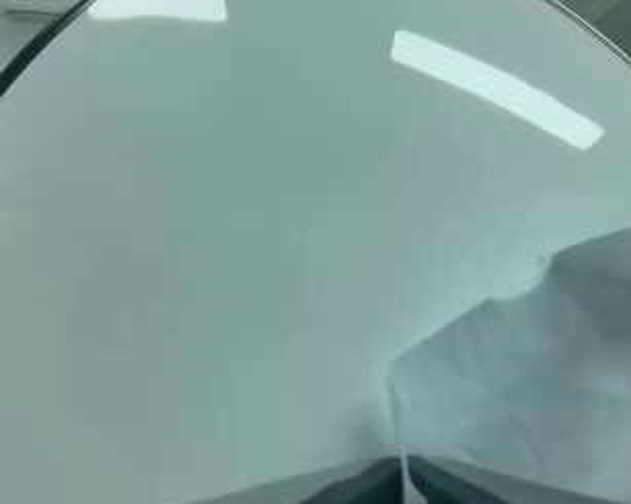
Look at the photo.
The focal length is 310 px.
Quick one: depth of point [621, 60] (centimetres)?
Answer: roughly 23.3 centimetres
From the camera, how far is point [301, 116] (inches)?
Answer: roughly 5.7 inches
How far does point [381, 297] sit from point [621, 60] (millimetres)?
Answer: roughly 424 millimetres
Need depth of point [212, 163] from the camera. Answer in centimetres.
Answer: roughly 13.6 centimetres
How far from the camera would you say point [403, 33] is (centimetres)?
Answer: roughly 17.6 centimetres
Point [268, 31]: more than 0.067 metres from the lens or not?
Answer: yep
